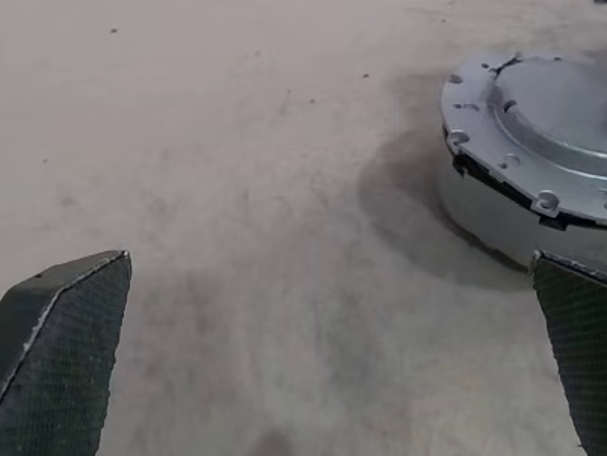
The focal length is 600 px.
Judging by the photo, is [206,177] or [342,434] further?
[206,177]

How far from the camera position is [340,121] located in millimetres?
257

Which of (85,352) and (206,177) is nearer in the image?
(85,352)

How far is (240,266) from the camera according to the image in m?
0.203

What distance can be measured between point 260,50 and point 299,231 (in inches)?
5.05

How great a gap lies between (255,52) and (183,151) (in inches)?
3.24

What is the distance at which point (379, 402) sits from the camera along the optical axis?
0.168m

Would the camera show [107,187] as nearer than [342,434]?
No

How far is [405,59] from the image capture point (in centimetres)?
28.9

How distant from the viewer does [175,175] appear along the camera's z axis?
0.236 metres

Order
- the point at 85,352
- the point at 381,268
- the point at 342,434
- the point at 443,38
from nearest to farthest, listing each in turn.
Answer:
the point at 85,352
the point at 342,434
the point at 381,268
the point at 443,38

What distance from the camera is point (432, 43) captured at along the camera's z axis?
29.9 centimetres

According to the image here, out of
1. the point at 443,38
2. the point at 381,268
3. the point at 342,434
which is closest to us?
the point at 342,434

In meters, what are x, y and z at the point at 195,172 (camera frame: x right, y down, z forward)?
(-0.044, -0.022, 0.237)

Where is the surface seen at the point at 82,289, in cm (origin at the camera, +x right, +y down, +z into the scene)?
(-3.1, 0.9, 8.2)

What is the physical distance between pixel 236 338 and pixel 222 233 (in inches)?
1.80

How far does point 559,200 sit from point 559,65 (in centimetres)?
6.3

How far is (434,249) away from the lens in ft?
0.678

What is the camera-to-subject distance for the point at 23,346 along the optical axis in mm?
65

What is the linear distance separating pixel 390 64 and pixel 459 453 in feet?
0.625

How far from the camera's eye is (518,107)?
0.195 meters

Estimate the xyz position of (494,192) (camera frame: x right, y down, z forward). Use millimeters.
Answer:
(60, -11, 188)

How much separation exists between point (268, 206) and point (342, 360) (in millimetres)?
71
